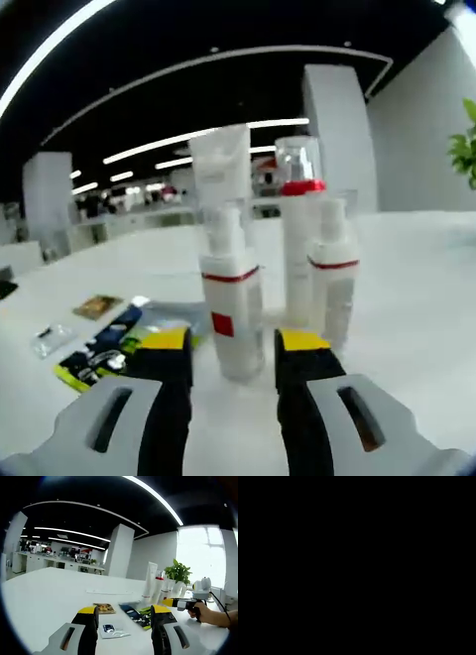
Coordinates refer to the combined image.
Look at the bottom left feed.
Calculate the distance from the point at (85, 577) to the point at (130, 605). [cm] Return JSON.

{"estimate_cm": 49.0}

The point at (158, 561) is how far from the camera in cm? Return JSON.

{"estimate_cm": 257.9}

In this picture, how far from the camera is the point at (101, 624) in cm? Return JSON.

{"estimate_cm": 14.5}

Can you tell how far the point at (85, 577) is from the camera in cm? Return JSON.

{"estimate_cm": 61.2}

I want the one farther from the camera, the point at (130, 605) or the point at (107, 582). Return JSON.

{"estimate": "point at (107, 582)"}

If I'm looking through this camera, how far away is the point at (148, 549) in cm? Return JSON.

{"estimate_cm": 302.5}

What is the depth value of the point at (142, 629) in cm? Return JSON.

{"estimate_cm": 14.7}

Find the distance between the point at (158, 561) and the point at (101, 624). [cm] Return JSON.

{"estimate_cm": 279.1}

